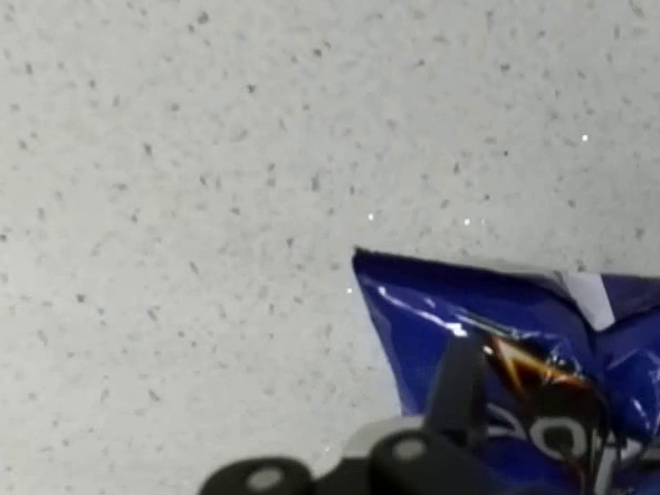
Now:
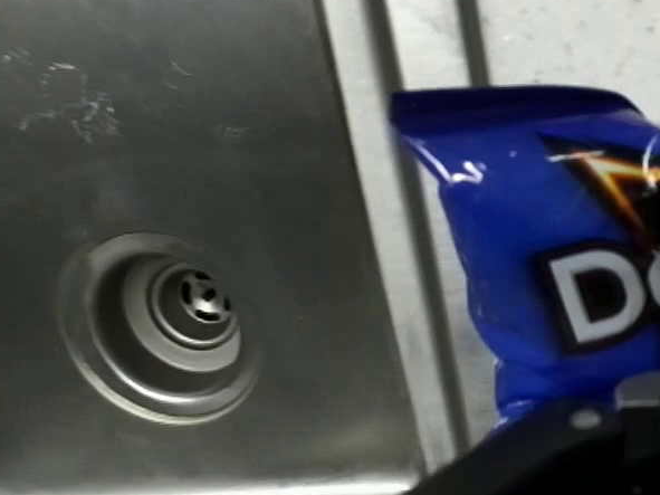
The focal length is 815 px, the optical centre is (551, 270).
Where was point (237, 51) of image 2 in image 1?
out of view
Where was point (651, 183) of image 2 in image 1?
moved
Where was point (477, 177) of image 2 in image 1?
moved
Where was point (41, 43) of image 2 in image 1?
out of view
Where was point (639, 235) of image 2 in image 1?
moved
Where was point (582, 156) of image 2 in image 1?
moved
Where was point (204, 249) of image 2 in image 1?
out of view
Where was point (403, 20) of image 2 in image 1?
out of view
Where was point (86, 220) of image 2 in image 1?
out of view
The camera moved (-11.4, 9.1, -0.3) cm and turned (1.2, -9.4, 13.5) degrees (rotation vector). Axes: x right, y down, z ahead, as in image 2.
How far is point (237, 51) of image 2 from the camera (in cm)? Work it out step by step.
Same point in image 1: out of view, so can't triangulate
Depth ≈ 40.0 cm
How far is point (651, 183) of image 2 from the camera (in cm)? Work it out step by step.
Same point in image 1: it moved, so can't triangulate
Depth ≈ 14.8 cm
